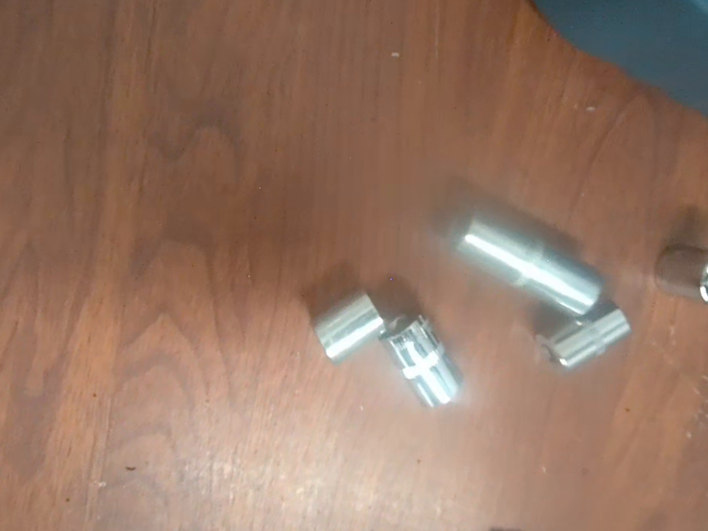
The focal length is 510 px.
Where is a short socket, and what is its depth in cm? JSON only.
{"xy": [423, 361], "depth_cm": 15.6}
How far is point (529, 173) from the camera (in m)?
0.170
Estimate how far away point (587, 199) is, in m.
0.174
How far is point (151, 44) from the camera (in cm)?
15.1
